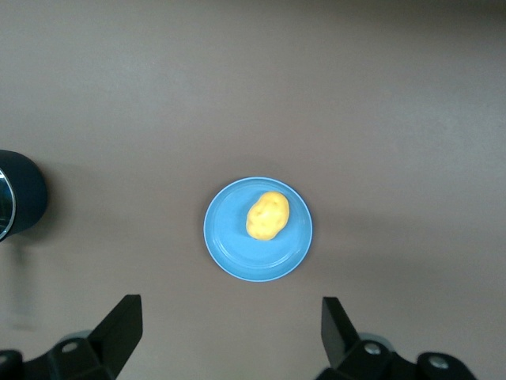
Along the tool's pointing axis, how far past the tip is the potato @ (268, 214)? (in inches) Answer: around 14.2 inches
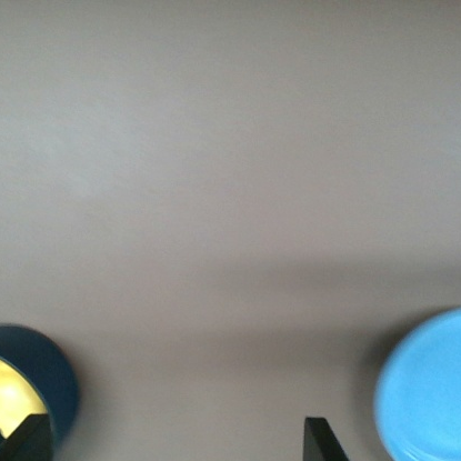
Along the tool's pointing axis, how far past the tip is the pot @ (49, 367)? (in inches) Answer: around 10.0 inches
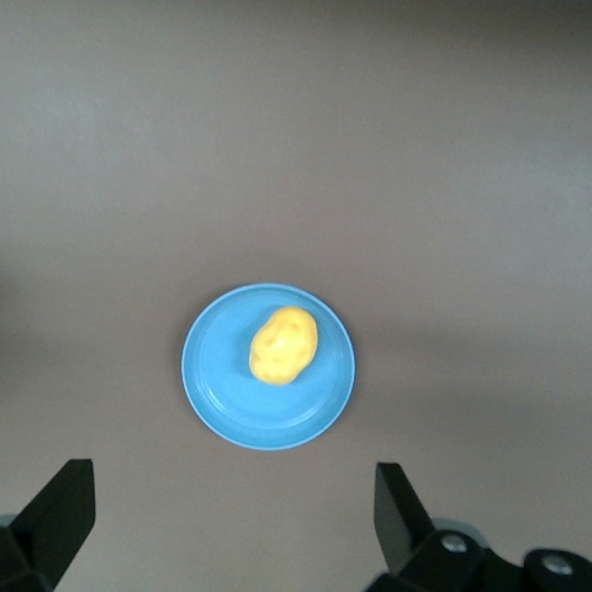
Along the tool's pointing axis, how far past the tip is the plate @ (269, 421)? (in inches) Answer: around 15.5 inches
